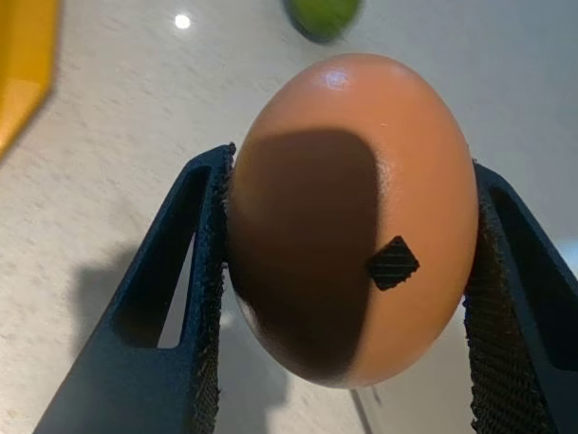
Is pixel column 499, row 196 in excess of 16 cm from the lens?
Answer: no
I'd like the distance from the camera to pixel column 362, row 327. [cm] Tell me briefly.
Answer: Somewhere near 10.1 cm.
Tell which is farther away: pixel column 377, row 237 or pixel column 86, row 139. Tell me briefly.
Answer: That's pixel column 86, row 139.
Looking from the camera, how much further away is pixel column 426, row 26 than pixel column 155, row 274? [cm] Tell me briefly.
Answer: Around 45.8 cm deeper.
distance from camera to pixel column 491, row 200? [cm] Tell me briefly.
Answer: 11.3 cm from the camera.
